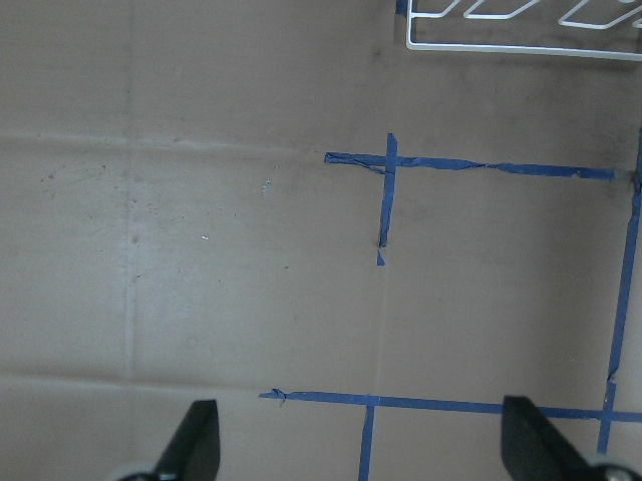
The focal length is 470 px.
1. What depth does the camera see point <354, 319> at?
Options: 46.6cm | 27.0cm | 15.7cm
46.6cm
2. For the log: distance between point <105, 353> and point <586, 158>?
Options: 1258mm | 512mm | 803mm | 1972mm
512mm
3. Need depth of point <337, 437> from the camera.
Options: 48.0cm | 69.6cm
48.0cm
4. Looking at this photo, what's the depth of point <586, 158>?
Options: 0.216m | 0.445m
0.445m
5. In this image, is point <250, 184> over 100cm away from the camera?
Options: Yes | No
No
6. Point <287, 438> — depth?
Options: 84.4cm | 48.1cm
48.1cm
